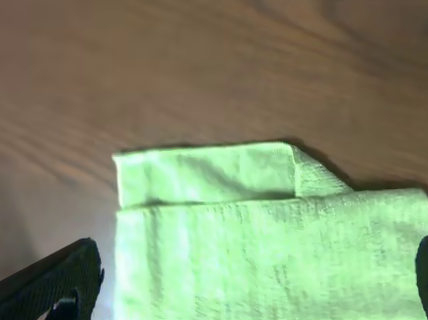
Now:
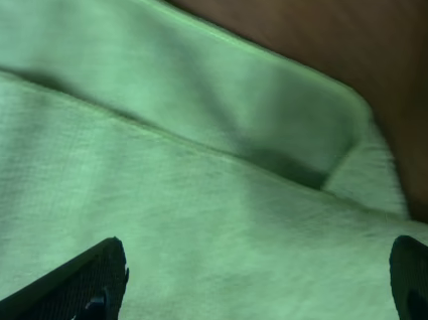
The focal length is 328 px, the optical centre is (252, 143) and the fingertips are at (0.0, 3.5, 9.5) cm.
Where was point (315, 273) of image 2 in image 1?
[314, 244]
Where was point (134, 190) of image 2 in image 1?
[206, 237]
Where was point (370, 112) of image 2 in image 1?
[296, 147]
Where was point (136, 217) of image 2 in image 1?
[213, 251]
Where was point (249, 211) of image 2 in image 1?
[263, 224]
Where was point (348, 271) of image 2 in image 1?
[332, 235]
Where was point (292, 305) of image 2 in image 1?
[316, 270]
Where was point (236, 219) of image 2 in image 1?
[259, 231]
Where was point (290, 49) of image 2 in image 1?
[247, 139]
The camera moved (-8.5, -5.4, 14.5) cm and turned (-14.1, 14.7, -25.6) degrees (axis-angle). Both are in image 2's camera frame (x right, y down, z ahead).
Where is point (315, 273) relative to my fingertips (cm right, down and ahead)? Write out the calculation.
Same point in image 1: (314, 244)
Lens distortion: small
Corrected for the turn = (314, 244) rotated by (14.1, -14.7, 25.6) degrees = (201, 160)
Shift in x = 201 - 315 = -114 px
Pixels from centre = 201 - 252 = -51 px
Depth = (focal length * move right - pixels from centre * move ahead) / shift = (328 * (-8.5) - (-51) * 14.5) / (-114) = (-2788 - (-739.5)) / (-114) = -2048.5 / (-114) = 18.0 cm
Right of the camera = (x - centre x) * depth / focal length = (315 - 252) * 18.0 / 328 = 3.5 cm
Down from the camera = (y - centre y) * depth / focal length = (273 - 143) * 18.0 / 328 = 7.1 cm
Offset = (right, down, depth) - fingertips = (3.5, 7.1, 18.0) - (0.0, 3.5, 9.5) = (3.5, 3.6, 8.5) cm
Between the fingers? no
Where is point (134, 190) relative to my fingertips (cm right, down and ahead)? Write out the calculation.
Same point in image 1: (206, 237)
Lens distortion: small
Corrected for the turn = (206, 237) rotated by (14.1, -14.7, 25.6) degrees = (99, 111)
Shift in y = 111 - 190 = -79 px
Pixels from centre = 111 - 143 = -32 px
Depth = (focal length * move down - pixels from centre * move ahead) / shift = (328 * (-5.4) - (-32) * 14.5) / (-79) = (-1771.2 - (-464)) / (-79) = -1307.2 / (-79) = 16.5 cm
Right of the camera = (x - centre x) * depth / focal length = (134 - 252) * 16.5 / 328 = -5.9 cm
Down from the camera = (y - centre y) * depth / focal length = (190 - 143) * 16.5 / 328 = 2.4 cm
Offset = (right, down, depth) - fingertips = (-5.9, 2.4, 16.5) - (0.0, 3.5, 9.5) = (-5.9, -1.1, 7.0) cm
Between the fingers? no
